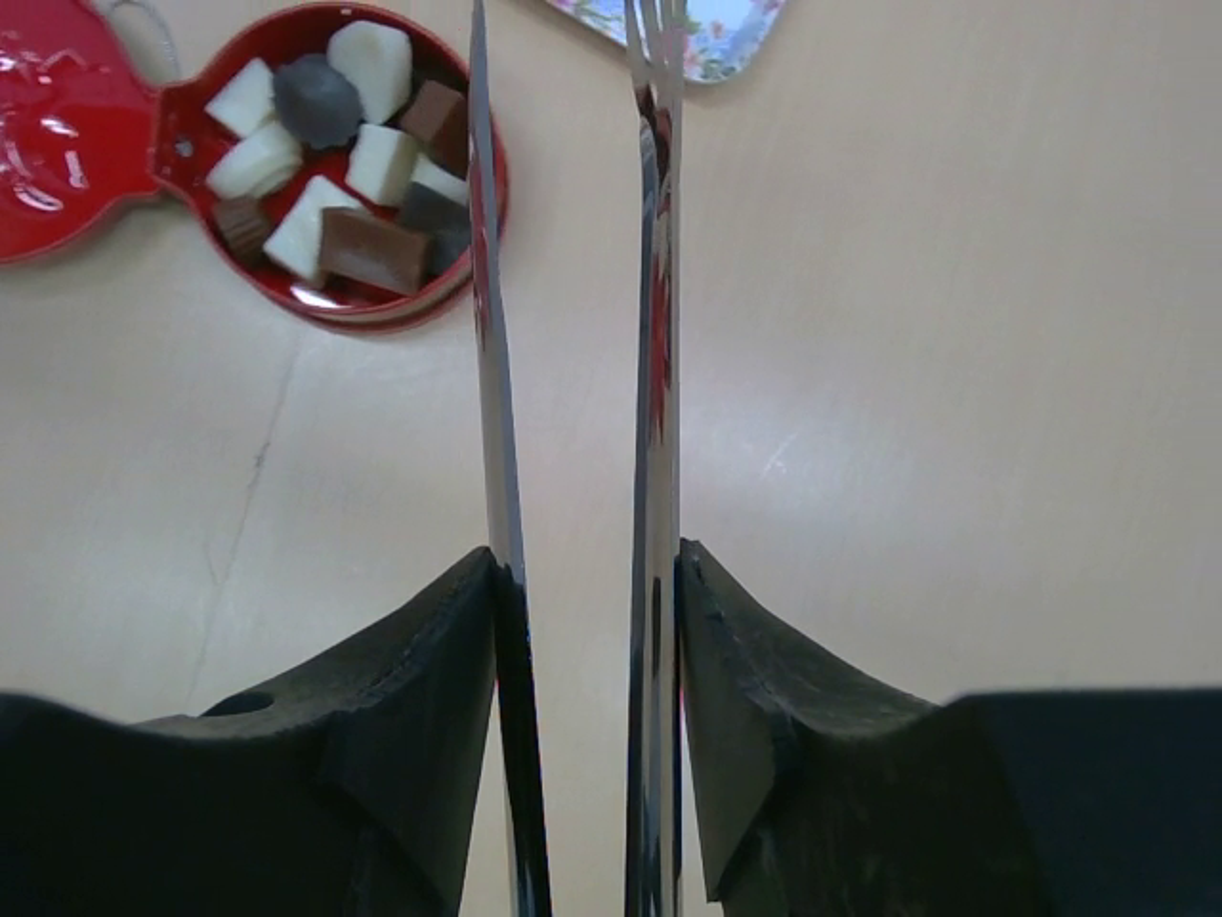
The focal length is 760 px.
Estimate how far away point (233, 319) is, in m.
0.29
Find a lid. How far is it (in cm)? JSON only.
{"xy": [79, 113], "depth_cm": 26.2}
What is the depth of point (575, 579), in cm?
31.0
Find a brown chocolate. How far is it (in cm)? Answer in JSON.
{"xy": [367, 249], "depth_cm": 25.4}
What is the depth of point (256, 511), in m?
0.29
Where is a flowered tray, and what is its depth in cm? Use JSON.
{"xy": [728, 29], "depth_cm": 30.6}
